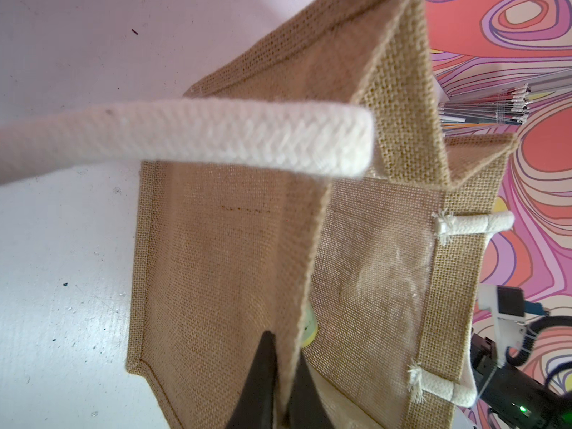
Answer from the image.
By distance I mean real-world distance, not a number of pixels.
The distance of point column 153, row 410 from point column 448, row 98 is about 946 millimetres.
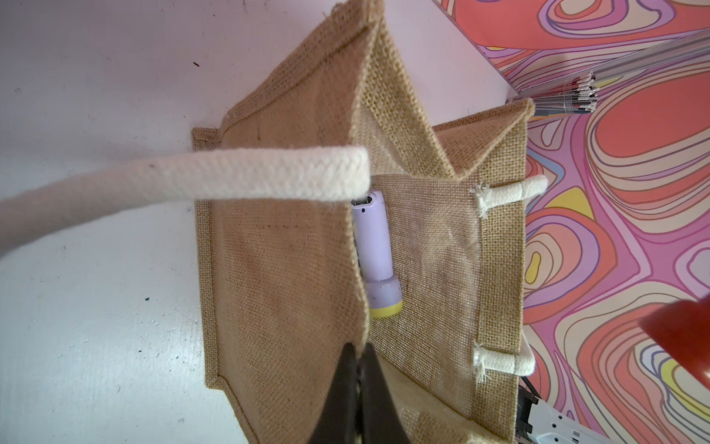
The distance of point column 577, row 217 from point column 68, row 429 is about 984 millimetres.
